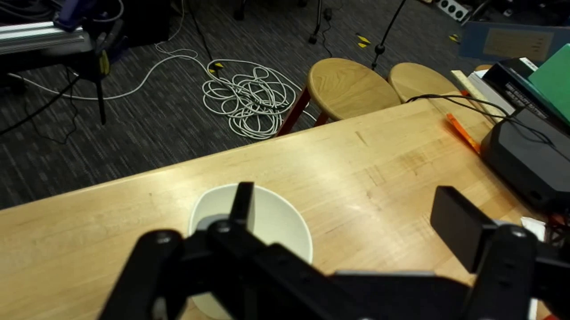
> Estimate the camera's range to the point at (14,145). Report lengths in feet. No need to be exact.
4 feet
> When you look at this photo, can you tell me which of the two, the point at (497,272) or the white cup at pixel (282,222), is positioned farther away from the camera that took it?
The white cup at pixel (282,222)
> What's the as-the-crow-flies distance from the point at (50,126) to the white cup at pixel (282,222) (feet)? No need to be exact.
5 feet
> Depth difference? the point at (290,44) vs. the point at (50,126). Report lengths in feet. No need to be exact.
4 feet
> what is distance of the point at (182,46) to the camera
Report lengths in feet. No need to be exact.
7 feet
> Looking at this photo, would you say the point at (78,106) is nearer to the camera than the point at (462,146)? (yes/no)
No
